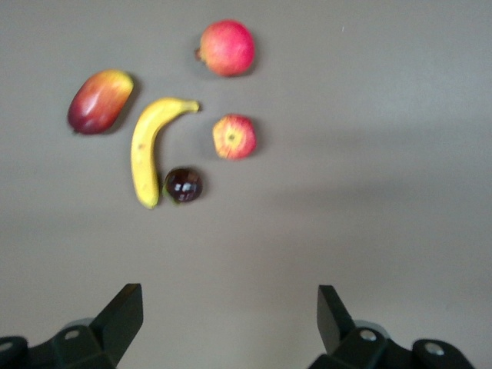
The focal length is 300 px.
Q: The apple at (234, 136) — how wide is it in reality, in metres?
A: 0.063 metres
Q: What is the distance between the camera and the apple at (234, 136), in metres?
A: 0.438 metres
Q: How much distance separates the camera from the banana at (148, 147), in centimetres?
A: 47.4 centimetres
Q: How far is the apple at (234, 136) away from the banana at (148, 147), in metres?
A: 0.144 metres
